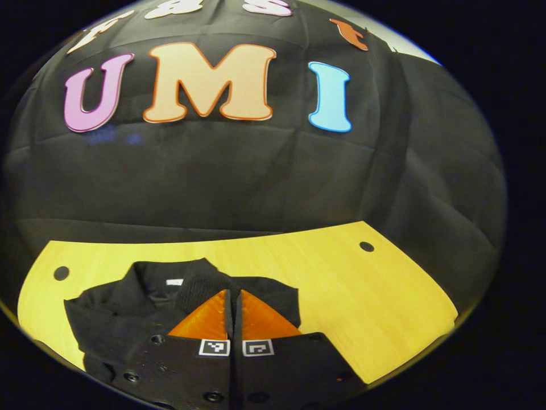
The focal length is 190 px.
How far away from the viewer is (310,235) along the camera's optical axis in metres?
0.540

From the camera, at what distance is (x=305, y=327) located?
23.8cm

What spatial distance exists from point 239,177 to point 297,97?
12.20 inches

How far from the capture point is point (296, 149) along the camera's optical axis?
18.59 inches

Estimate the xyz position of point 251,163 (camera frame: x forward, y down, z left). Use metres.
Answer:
(0.456, -0.124, 0.054)

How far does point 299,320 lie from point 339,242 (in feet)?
1.058

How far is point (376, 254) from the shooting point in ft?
1.537

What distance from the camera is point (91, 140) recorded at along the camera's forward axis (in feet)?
0.913

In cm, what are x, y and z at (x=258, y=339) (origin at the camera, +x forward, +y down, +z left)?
(6.8, 7.8, 0.2)

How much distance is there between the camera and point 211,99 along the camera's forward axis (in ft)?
1.193

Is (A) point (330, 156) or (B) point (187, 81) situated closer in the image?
(B) point (187, 81)

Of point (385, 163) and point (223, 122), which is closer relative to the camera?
point (223, 122)

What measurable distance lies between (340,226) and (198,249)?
0.478m

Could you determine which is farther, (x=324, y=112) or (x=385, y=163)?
(x=385, y=163)

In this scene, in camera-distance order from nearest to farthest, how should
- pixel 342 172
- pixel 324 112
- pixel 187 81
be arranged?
pixel 187 81 → pixel 324 112 → pixel 342 172

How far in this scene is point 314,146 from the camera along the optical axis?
480 mm

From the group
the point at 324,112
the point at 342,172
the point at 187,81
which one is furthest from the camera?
the point at 342,172

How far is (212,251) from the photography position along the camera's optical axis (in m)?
0.407

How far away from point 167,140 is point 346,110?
0.531 m

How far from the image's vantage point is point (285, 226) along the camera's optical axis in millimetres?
569

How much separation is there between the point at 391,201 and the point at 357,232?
0.249 meters

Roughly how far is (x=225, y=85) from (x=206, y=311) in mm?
508

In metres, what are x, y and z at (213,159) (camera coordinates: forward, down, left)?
(0.425, -0.133, 0.147)
